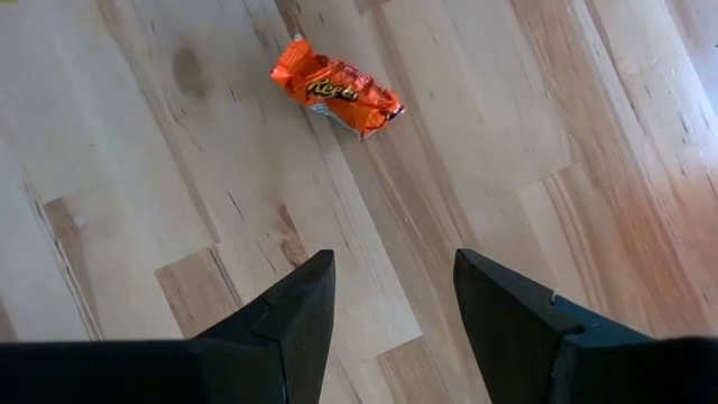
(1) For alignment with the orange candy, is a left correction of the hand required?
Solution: yep
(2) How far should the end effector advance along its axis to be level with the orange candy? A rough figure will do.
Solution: 5 inches or so.
